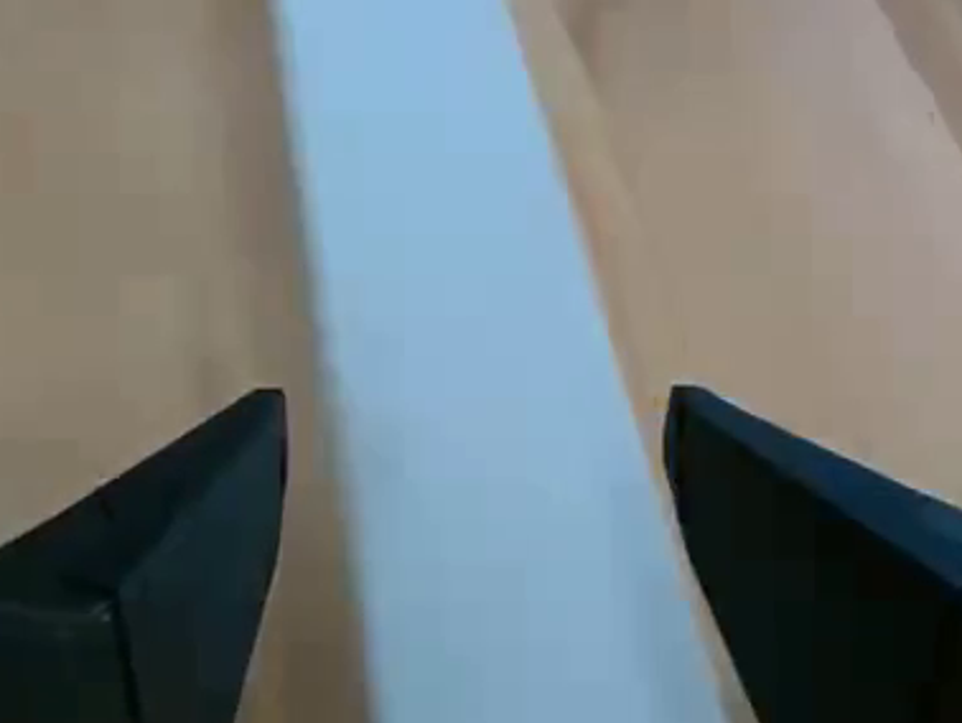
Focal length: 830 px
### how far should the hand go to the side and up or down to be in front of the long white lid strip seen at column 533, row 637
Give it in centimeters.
right by 1.0, down by 4.3

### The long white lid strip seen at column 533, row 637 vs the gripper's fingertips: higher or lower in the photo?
lower

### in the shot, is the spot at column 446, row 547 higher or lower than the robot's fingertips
lower

